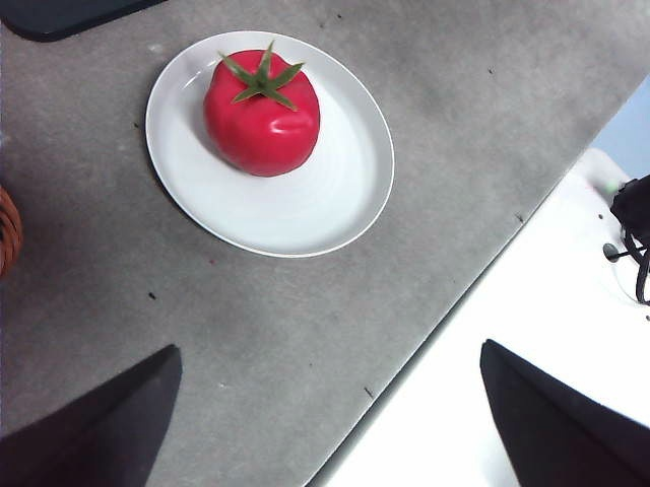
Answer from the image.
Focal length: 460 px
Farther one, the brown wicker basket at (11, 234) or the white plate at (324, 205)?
the white plate
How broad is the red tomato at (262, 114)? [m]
0.077 meters
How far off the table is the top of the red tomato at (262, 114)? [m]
0.069 meters
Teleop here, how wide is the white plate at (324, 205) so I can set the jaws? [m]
0.188 meters
